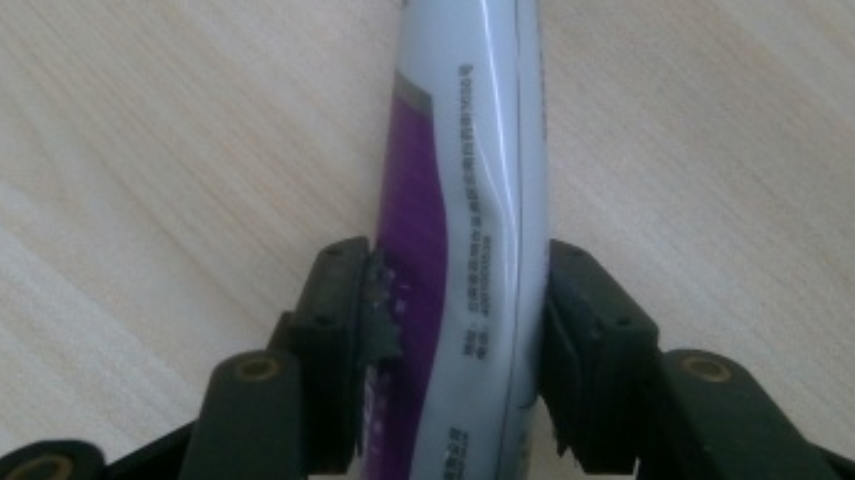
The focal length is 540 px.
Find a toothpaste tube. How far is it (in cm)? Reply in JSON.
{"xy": [461, 230], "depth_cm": 7.4}
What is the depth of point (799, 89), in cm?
11.6
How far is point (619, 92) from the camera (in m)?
0.116
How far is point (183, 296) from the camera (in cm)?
11.7
